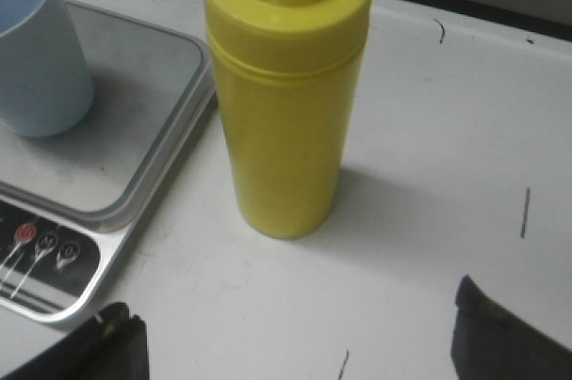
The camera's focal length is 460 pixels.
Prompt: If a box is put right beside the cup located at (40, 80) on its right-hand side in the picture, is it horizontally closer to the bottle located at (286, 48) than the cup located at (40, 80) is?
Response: Yes.

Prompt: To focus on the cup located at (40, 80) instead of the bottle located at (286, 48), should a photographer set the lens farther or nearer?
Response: Farther.

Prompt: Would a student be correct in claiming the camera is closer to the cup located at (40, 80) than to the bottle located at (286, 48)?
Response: No.

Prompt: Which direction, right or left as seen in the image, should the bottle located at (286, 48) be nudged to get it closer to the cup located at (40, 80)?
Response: Left.

